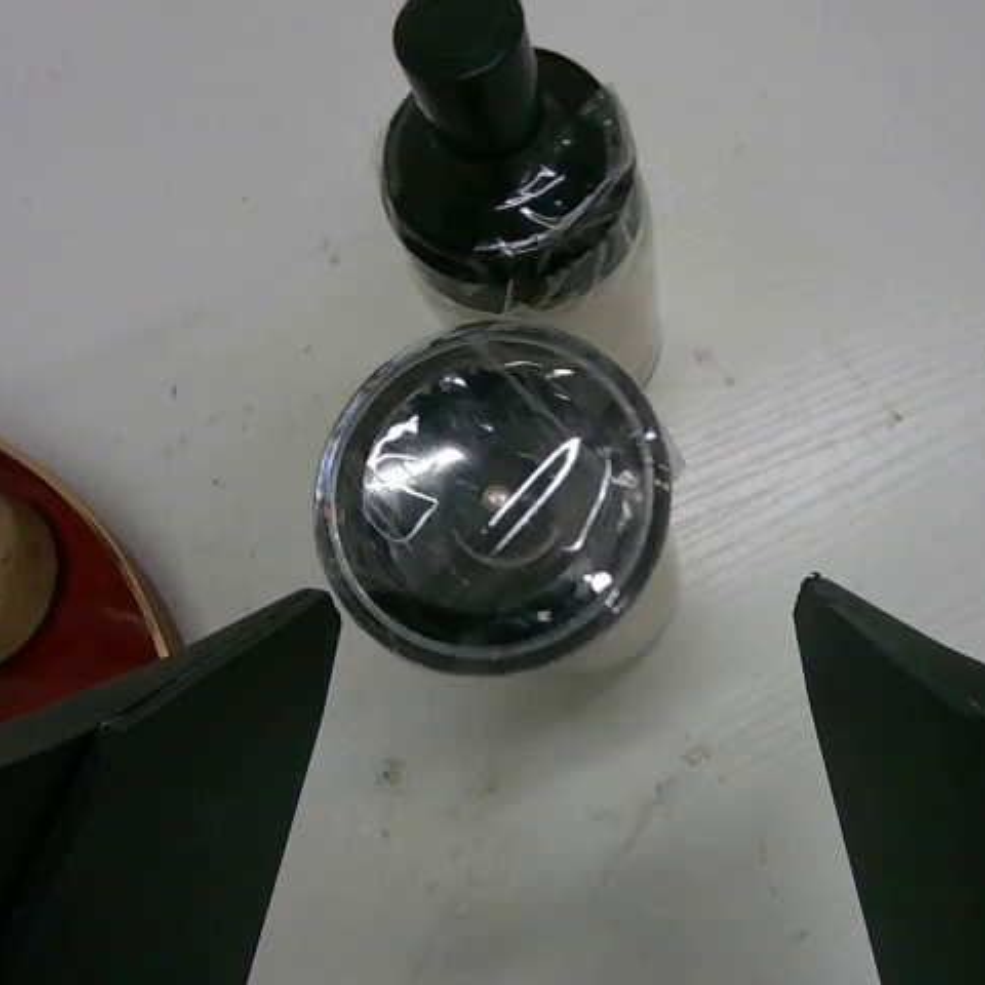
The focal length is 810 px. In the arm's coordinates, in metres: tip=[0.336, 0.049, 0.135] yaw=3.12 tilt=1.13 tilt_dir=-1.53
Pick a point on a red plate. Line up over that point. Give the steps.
Red plate: at (105, 626)
Going straight down, the gripper lands at: (563, 604)
Offset right in the image ≈ -0.177 m
Offset up in the image ≈ 0.010 m (as if seen from straight overhead; perspective puts the point's pixel below the landing spot)
Image right, in the arm's axes = (cos(yaw), sin(yaw)) = (cos(3.12), sin(3.12)) = (-1.000, 0.022)
Image up, in the arm's axes = (-sin(yaw), cos(yaw)) = (-0.022, -1.000)
Move = offset right × image right + offset up × image up = -0.177 × (-1.000, 0.022) + 0.010 × (-0.022, -1.000) = (0.177, -0.014) m
Goal = tip + move = (0.336, 0.049) + (0.177, -0.014) = (0.513, 0.035) m
Distance to move = √(0.177² + (-0.014)²) = 0.178 m
Lined up before moving (within 0.02 m)? 0.178 ≥ 0.02, so no
